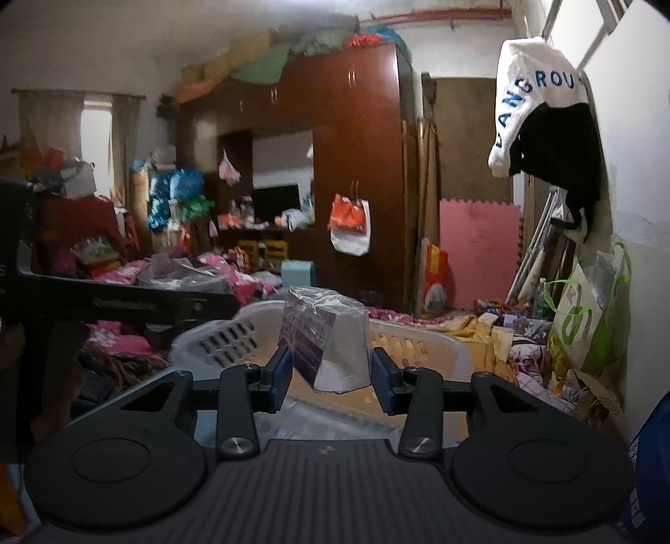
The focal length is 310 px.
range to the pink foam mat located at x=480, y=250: 2.50m.
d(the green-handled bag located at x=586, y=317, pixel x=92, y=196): 3.69m.
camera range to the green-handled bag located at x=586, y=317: 0.64m.
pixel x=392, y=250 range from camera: 2.43m.
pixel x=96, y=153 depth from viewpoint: 2.70m.
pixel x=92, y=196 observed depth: 2.38m.
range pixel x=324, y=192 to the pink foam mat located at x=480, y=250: 1.44m.
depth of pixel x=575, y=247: 1.11m.
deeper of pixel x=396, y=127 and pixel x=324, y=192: Pixel x=324, y=192.
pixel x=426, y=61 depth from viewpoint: 2.37m.
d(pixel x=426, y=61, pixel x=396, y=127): 1.04m.
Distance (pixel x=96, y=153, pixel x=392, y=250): 3.52m.
